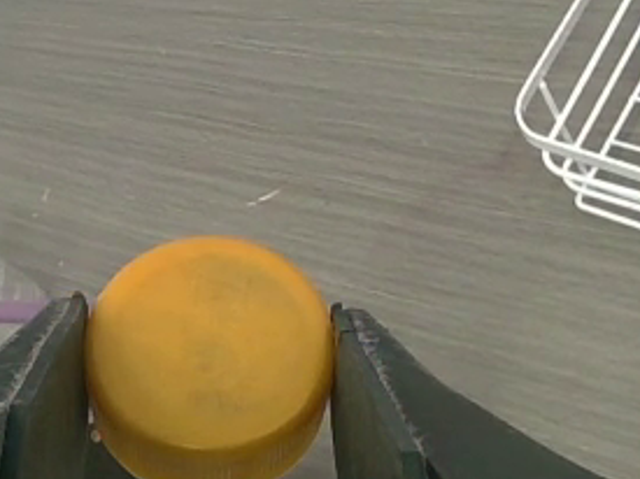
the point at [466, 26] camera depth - 24.1 inches
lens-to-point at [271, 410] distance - 5.1 inches
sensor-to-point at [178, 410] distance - 5.0 inches
